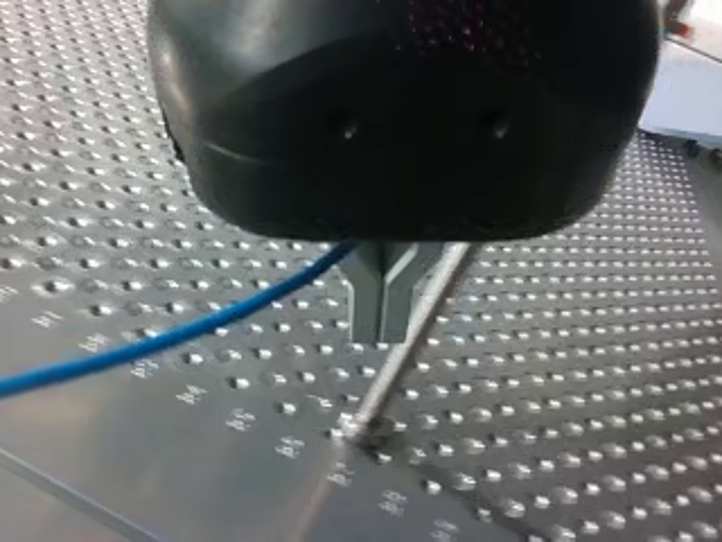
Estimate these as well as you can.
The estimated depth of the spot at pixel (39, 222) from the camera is 28 cm.
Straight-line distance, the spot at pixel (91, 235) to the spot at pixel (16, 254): 3 cm.
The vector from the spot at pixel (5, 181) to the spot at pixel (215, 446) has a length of 16 cm.
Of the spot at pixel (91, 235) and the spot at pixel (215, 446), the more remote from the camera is the spot at pixel (91, 235).
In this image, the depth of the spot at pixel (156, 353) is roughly 25 cm.
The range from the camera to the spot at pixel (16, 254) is 26 cm.
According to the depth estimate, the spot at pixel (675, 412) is 34 cm from the camera.
